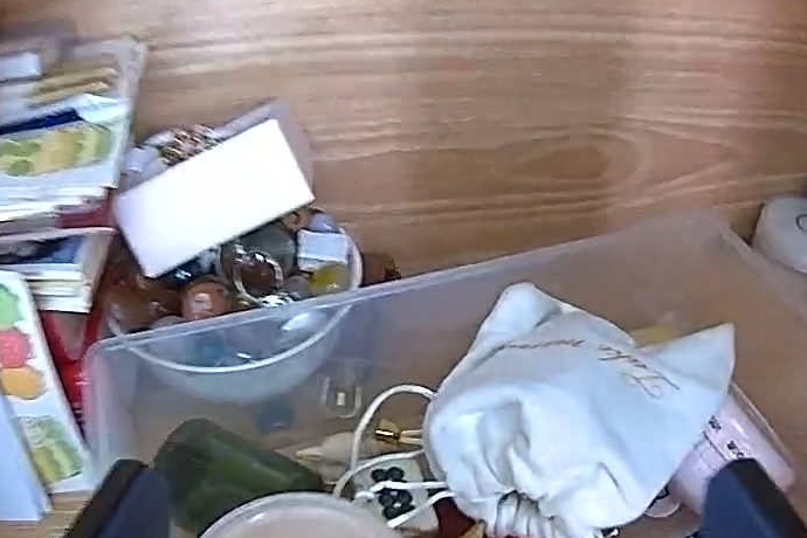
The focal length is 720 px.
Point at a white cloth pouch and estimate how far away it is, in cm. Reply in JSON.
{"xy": [558, 426], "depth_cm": 20.4}
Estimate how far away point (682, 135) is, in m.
0.365
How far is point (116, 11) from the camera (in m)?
0.264
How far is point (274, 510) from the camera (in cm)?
18.9
